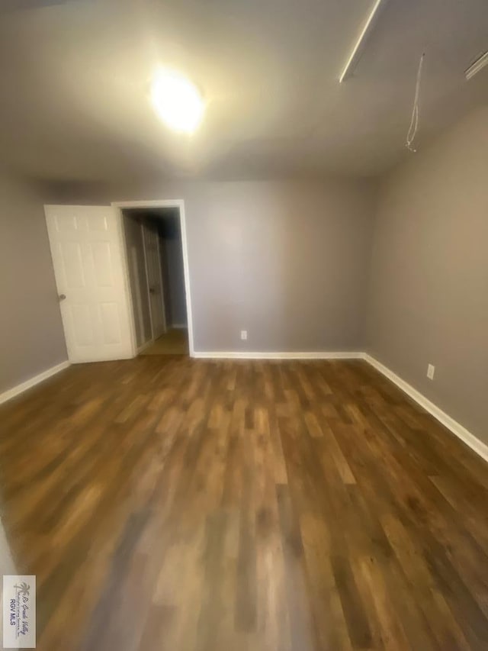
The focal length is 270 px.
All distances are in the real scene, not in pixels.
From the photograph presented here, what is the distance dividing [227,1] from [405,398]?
3162 millimetres

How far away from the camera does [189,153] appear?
8.62 ft

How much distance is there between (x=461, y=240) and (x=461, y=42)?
1.27 meters

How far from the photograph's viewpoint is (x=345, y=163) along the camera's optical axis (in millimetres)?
2994

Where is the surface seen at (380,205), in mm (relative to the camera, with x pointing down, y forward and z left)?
(-1524, 3467, -1732)

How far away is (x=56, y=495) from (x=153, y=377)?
178 cm

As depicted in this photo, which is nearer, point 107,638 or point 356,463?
point 107,638

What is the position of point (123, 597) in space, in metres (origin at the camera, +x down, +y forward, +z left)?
(1.15, 1.16, 0.51)

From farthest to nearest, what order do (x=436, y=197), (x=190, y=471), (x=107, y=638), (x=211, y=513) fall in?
(x=436, y=197)
(x=190, y=471)
(x=211, y=513)
(x=107, y=638)

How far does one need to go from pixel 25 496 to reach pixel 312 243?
3.70m

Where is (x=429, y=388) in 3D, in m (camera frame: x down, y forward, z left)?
(0.60, 2.57, -1.75)

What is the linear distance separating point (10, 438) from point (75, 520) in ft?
4.20

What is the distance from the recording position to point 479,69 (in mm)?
1519

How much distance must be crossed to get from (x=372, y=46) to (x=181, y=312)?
546 centimetres

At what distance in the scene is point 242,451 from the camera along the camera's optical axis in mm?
2041

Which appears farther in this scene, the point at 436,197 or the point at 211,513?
the point at 436,197

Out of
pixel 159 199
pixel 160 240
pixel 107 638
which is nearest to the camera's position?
pixel 107 638

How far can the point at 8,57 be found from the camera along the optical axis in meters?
1.38

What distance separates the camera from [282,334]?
3.90 metres

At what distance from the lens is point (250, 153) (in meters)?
2.69

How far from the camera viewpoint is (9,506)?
161cm

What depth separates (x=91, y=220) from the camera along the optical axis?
3668mm

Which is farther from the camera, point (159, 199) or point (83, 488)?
point (159, 199)
